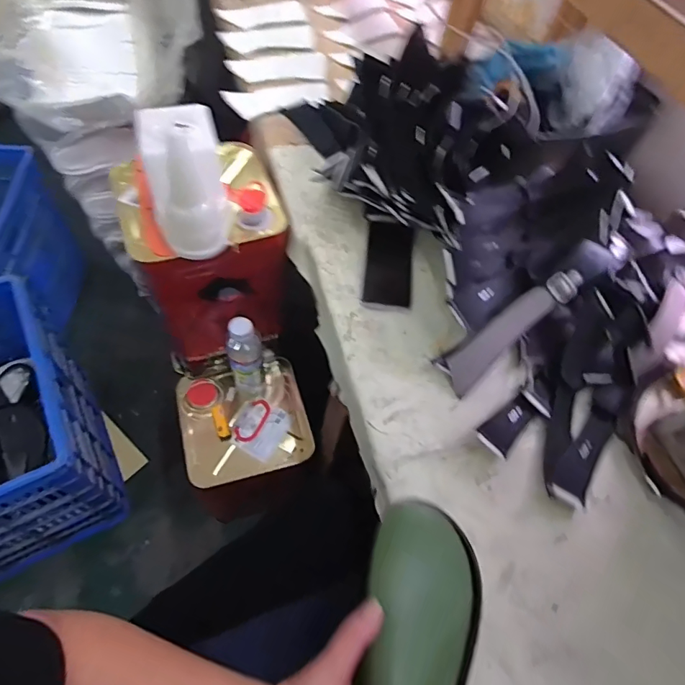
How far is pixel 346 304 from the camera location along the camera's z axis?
659mm

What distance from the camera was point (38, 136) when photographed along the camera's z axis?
0.882 metres

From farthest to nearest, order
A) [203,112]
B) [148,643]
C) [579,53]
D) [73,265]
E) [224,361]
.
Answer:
[73,265] → [224,361] → [579,53] → [203,112] → [148,643]

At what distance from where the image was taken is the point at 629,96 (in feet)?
2.304

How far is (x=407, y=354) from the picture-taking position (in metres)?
0.610

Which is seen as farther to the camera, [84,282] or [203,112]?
[84,282]

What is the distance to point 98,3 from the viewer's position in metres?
1.028

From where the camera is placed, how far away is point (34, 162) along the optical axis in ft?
3.803

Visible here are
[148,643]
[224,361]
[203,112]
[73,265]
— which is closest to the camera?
[148,643]

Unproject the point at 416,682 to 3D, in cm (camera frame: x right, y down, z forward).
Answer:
(5.6, 25.6, 34.3)

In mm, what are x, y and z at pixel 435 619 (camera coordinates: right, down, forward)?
(76, 225, 371)

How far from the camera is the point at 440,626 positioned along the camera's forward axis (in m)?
0.371

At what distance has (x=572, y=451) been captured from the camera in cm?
55.4

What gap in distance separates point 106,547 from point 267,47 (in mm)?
1209

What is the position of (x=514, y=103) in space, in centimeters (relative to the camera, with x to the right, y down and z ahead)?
(26.1, -36.3, 69.4)

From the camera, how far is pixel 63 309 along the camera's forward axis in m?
1.417

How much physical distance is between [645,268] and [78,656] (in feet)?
2.690

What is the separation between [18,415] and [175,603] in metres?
0.743

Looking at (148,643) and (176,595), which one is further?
(176,595)

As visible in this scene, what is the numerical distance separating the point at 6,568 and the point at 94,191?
2.844 feet

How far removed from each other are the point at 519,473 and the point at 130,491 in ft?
3.329

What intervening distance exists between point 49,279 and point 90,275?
11.9 centimetres

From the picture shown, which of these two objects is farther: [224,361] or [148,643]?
[224,361]
